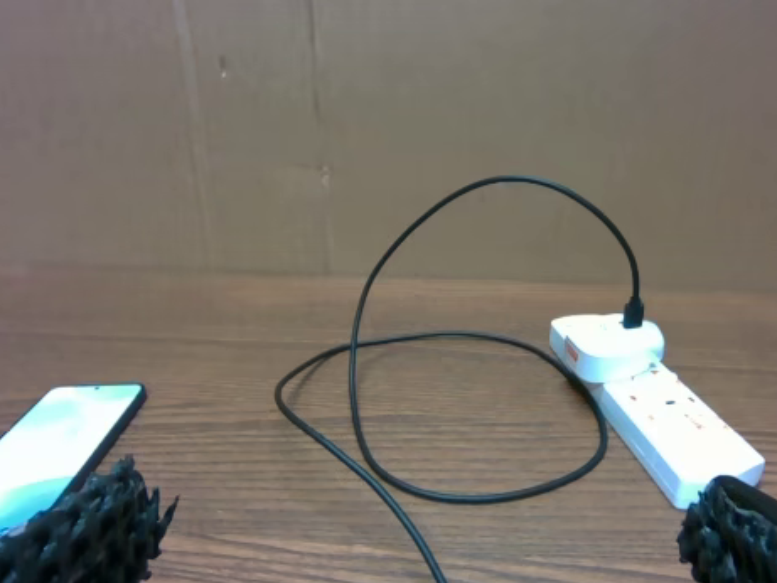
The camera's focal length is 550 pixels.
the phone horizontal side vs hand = left
